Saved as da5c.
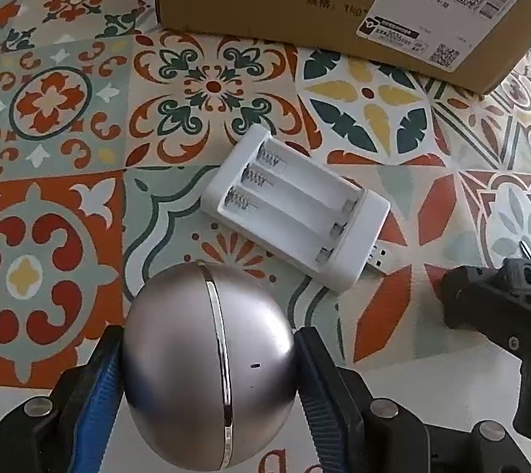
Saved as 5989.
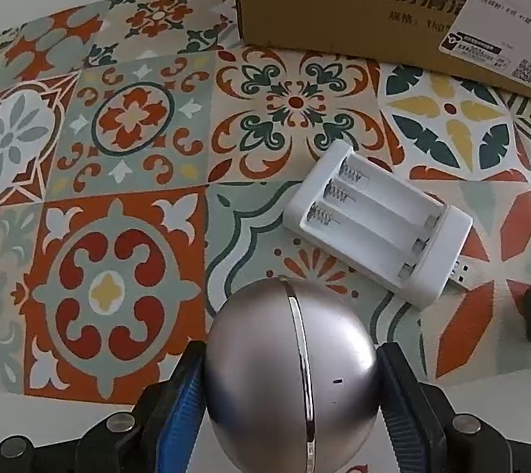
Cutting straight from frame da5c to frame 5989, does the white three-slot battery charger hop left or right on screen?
right

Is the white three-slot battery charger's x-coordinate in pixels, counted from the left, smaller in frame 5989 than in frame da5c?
no

